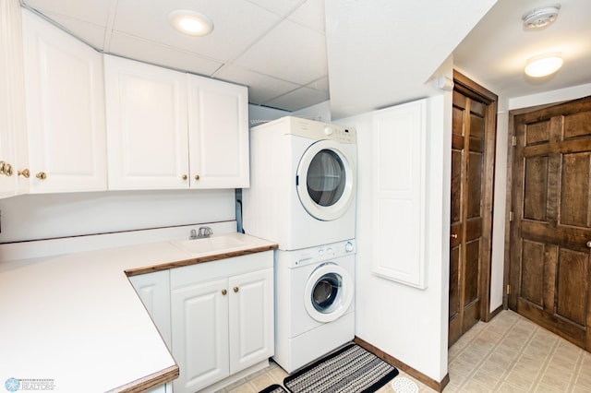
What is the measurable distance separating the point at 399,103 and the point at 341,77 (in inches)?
18.9

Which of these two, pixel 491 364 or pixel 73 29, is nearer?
pixel 73 29

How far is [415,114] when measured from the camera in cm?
178

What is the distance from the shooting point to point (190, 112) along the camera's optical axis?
6.34ft

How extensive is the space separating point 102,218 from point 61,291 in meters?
0.87

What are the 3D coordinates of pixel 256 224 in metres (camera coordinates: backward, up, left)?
(-2.22, -0.23, 0.32)

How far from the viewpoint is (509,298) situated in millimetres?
2828

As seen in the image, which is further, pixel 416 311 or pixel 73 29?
pixel 416 311

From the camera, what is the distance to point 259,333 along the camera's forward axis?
1.93 m

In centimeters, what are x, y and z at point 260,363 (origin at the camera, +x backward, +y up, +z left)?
(-199, -123, 25)

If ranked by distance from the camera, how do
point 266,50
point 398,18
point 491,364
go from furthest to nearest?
point 491,364, point 266,50, point 398,18

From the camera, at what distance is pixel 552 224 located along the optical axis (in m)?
2.40

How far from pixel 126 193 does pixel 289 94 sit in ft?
5.01

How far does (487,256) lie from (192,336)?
2.59m

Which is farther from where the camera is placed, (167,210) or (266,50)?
(167,210)

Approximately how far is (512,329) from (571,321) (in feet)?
1.39

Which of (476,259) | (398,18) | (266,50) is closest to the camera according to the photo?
(398,18)

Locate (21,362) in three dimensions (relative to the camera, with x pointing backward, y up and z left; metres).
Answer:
(-0.67, -0.41, 0.67)

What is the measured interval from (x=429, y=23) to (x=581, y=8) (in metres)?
0.76

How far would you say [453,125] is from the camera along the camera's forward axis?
6.92 ft

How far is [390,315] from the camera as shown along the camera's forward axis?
80.7 inches

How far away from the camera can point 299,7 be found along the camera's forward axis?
122 cm

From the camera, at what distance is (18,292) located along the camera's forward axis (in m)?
1.12
